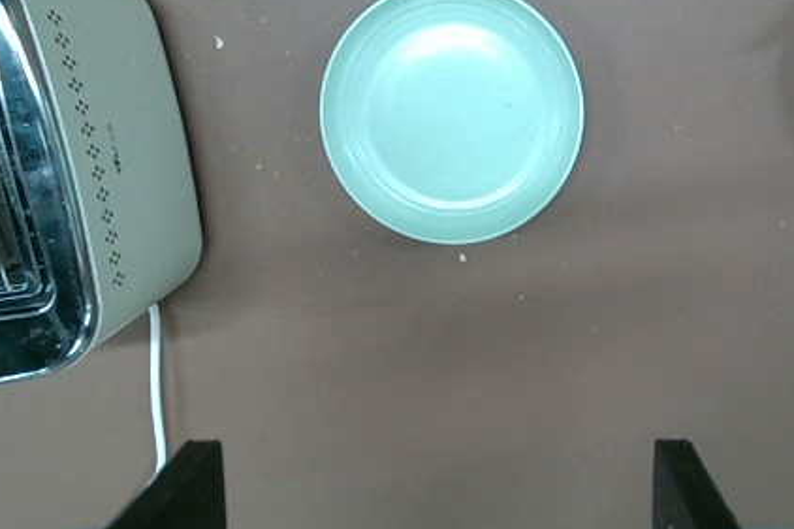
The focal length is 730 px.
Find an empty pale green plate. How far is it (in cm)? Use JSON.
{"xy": [454, 110], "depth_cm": 56.2}
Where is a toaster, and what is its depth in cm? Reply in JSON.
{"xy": [108, 174], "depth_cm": 44.1}
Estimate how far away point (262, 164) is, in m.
0.577
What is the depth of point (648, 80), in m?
0.564
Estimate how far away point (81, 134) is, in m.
0.420
